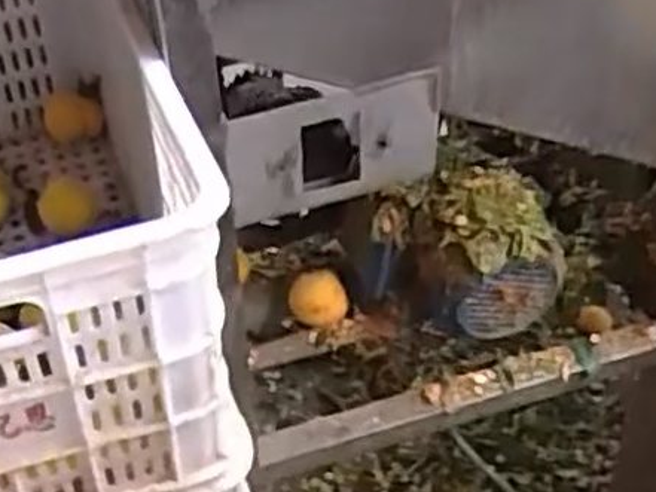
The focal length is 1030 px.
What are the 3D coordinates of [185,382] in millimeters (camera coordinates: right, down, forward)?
(-103, 99, 736)

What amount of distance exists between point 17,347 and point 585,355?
80.6cm

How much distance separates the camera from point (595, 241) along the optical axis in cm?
135.4

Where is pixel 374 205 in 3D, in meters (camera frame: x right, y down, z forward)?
(0.052, -0.047, 1.209)

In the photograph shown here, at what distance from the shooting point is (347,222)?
4.191 ft

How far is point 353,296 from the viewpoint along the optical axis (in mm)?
1310

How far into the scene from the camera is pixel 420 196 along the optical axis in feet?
3.913

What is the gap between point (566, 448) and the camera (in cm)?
171.2

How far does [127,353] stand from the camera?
696 millimetres

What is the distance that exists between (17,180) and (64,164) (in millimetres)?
55

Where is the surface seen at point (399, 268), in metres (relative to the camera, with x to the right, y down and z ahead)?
(0.084, 0.027, 1.257)

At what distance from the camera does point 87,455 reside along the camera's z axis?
75.6 cm

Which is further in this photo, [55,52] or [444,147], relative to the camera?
[444,147]

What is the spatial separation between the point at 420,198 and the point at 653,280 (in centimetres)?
34.4

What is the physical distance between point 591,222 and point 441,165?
1.000 feet

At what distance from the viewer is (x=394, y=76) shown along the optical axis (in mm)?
891

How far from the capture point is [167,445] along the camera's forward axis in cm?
77.7

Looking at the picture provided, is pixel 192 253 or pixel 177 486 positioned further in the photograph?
pixel 177 486

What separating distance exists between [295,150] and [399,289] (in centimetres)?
39.5

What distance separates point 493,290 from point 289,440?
28.8 centimetres

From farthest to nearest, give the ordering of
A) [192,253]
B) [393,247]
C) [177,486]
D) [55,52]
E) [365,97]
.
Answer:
1. [393,247]
2. [55,52]
3. [365,97]
4. [177,486]
5. [192,253]

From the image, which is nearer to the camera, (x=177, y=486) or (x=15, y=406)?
(x=15, y=406)

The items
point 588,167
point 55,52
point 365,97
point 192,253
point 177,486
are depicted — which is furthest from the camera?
point 588,167
